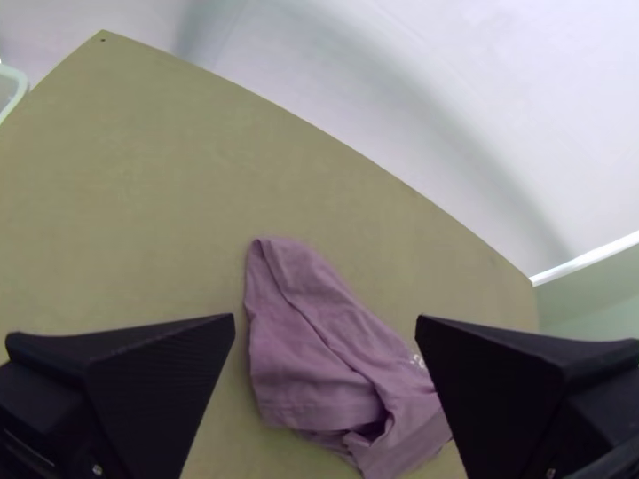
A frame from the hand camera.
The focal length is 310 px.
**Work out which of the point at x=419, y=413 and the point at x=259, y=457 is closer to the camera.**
point at x=259, y=457

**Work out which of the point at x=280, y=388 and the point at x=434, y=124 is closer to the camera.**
point at x=280, y=388

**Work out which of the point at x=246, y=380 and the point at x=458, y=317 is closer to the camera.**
point at x=246, y=380

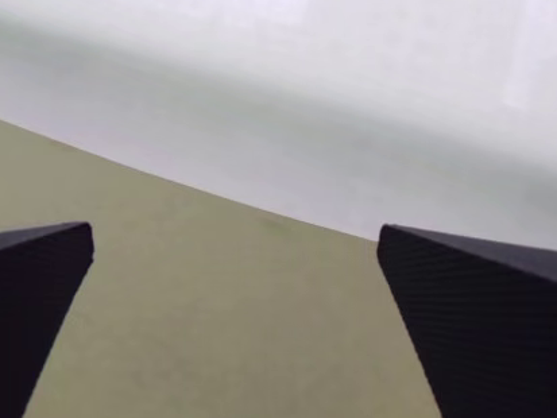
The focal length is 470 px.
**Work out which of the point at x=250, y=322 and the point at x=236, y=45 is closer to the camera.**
point at x=250, y=322

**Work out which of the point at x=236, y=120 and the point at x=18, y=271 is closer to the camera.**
point at x=18, y=271

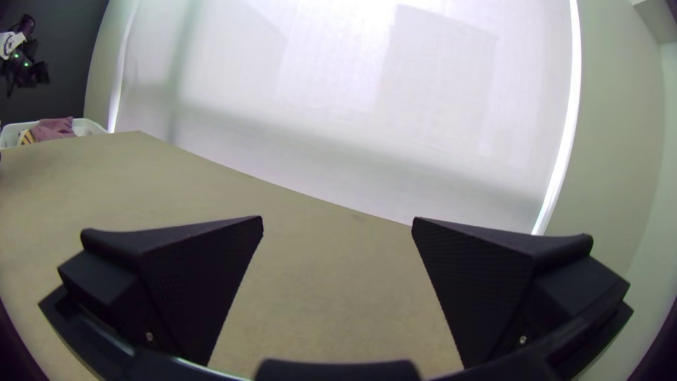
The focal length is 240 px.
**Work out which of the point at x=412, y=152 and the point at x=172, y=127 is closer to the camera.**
point at x=412, y=152

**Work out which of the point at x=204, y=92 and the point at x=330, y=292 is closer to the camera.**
point at x=330, y=292

